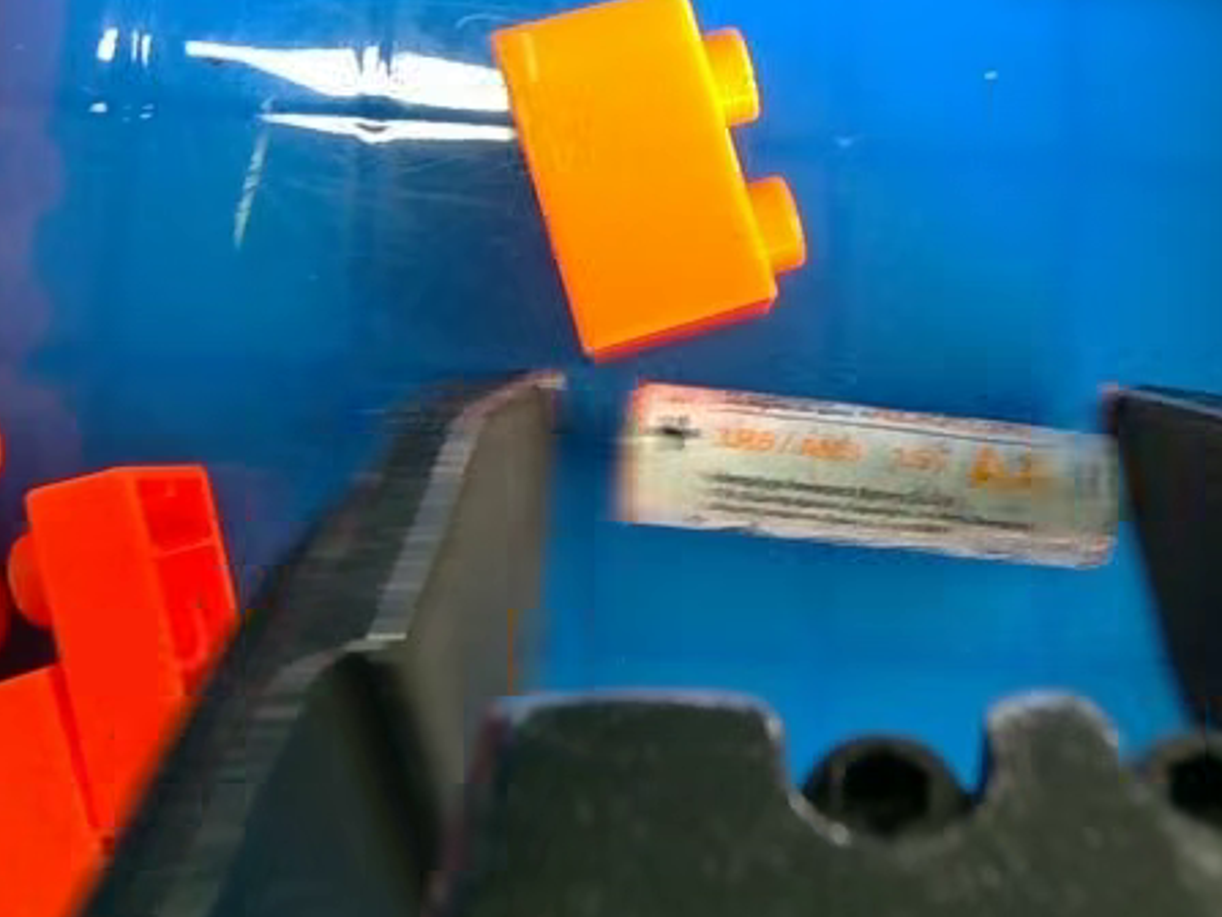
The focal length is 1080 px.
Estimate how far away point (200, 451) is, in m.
0.113
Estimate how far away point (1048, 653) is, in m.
0.118
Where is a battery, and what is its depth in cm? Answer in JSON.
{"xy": [871, 476], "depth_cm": 10.3}
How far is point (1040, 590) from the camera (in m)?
0.118
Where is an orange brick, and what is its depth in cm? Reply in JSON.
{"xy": [653, 170], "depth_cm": 9.7}
